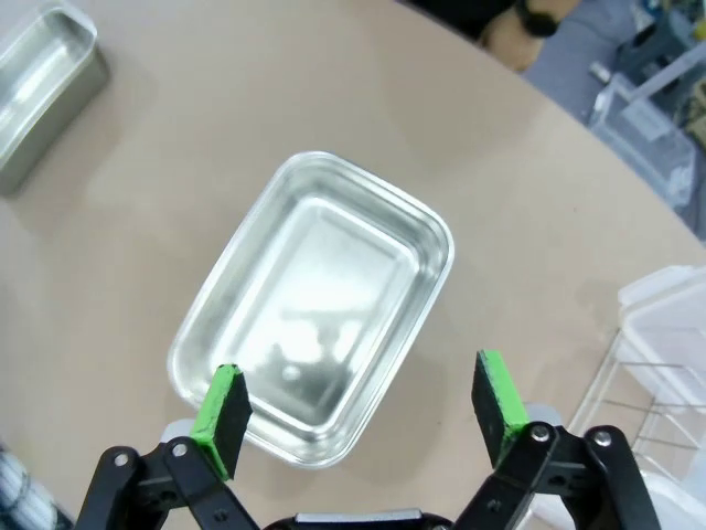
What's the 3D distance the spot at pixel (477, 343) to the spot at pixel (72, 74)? 41.3cm
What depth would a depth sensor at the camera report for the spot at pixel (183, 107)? 31.2cm
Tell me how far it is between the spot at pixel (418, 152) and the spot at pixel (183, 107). 20.9cm
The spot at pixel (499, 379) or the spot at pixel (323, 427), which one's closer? the spot at pixel (499, 379)
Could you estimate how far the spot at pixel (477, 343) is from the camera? 30.5cm
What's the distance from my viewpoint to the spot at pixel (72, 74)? 25.6cm
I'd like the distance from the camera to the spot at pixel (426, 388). 29.7cm
